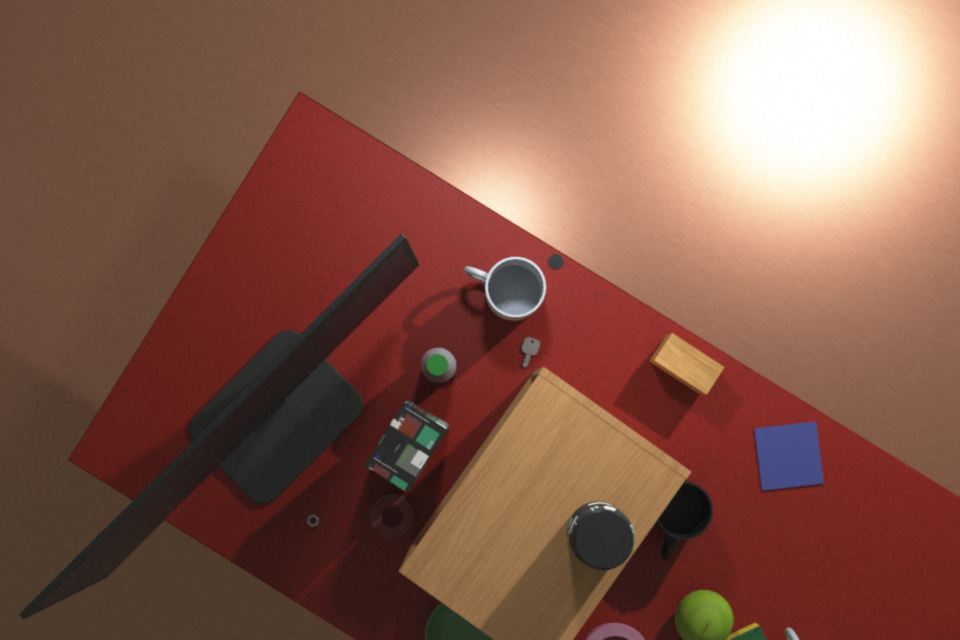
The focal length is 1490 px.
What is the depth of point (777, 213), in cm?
282.7
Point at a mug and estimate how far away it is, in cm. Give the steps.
Position in the image: (685, 516)
Endpoints: (661, 553), (705, 491)
Size in the image = sqrt((705 - 661)^2 + (553 - 491)^2) = 76 px
Physical size: about 11.0 cm
Distance from the camera = focal length * physical size / size in the image = 1490 * 11.0 / 76 = 215.7 cm
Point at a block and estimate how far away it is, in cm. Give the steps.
Position in the image: (686, 364)
Endpoints: (659, 346), (714, 382)
Size in the image = sqrt((714 - 659)^2 + (382 - 346)^2) = 66 px
Physical size: about 9.4 cm
Distance from the camera = focal length * physical size / size in the image = 1490 * 9.4 / 66 = 212.2 cm
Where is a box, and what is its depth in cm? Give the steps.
Position in the image: (407, 445)
Endpoints: (386, 479), (428, 412)
Size in the image = sqrt((428 - 386)^2 + (479 - 412)^2) = 79 px
Physical size: about 10.6 cm
Distance from the camera = focal length * physical size / size in the image = 1490 * 10.6 / 79 = 199.9 cm
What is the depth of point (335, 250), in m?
2.20
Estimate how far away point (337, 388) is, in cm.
217.9
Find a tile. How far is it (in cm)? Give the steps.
Position in the image: (788, 456)
Endpoints: (785, 425), (792, 486)
Size in the image = sqrt((792 - 785)^2 + (486 - 425)^2) = 61 px
Physical size: about 8.9 cm
Distance from the camera = focal length * physical size / size in the image = 1490 * 8.9 / 61 = 217.4 cm
